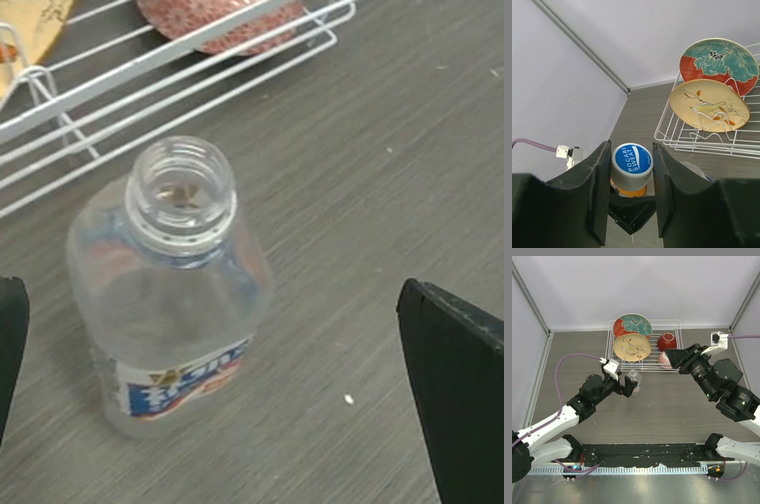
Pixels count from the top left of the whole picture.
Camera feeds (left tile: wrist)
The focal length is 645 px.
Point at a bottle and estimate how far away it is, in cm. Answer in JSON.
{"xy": [169, 297], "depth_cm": 18.3}
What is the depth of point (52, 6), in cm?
36.9
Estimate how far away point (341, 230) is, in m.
0.40
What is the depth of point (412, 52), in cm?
48.1
